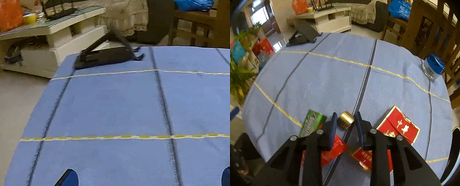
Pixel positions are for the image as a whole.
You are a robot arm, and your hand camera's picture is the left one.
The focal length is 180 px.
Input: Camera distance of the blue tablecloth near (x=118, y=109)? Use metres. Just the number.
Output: 0.253
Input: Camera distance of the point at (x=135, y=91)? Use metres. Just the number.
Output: 0.283
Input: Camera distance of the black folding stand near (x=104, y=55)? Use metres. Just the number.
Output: 0.394
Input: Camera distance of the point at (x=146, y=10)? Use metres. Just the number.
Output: 1.511
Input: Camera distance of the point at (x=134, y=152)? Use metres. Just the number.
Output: 0.187
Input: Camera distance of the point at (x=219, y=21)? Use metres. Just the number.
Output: 0.737
